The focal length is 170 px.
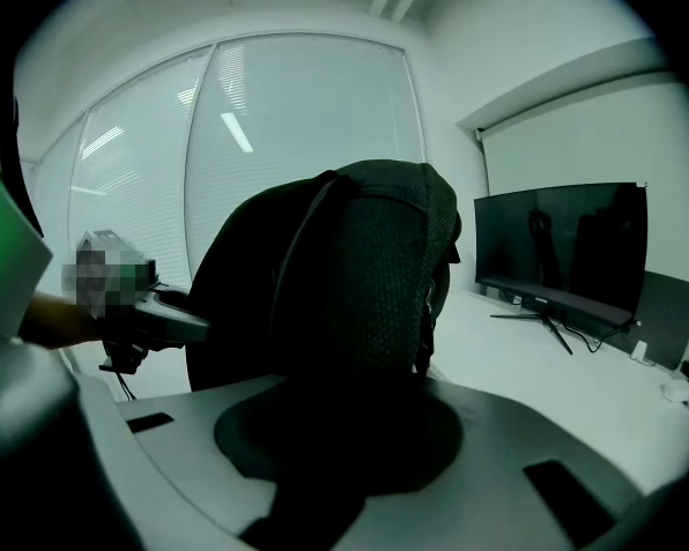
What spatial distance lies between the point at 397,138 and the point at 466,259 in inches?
31.50

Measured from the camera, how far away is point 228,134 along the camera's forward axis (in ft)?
1.930

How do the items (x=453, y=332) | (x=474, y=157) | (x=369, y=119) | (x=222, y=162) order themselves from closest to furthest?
1. (x=453, y=332)
2. (x=222, y=162)
3. (x=369, y=119)
4. (x=474, y=157)

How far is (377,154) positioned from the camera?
77.7 centimetres

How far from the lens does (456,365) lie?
1.220 ft

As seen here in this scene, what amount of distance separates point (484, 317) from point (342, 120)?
1113 millimetres

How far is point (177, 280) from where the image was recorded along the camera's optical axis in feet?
2.071

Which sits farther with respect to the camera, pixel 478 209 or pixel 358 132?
pixel 358 132

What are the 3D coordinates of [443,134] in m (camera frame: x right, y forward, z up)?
(0.595, 0.799, 0.839)

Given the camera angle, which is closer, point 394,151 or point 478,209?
point 478,209

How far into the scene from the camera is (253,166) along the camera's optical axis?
653mm

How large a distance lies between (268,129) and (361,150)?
1.491ft

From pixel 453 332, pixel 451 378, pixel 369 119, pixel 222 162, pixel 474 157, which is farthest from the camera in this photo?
pixel 474 157

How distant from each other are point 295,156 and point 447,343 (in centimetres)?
95.2

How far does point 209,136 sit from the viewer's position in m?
0.566

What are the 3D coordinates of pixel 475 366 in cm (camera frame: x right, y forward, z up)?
(32.9, 35.0, -22.7)

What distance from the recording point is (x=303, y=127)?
0.672 metres

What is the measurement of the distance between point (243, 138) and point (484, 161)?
142.5cm

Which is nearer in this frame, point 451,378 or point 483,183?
point 451,378

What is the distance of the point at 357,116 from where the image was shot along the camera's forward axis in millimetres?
719

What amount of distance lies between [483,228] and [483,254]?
116 mm

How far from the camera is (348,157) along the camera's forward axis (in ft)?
2.460

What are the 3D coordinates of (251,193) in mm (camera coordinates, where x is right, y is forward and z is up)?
(-408, 672, 364)
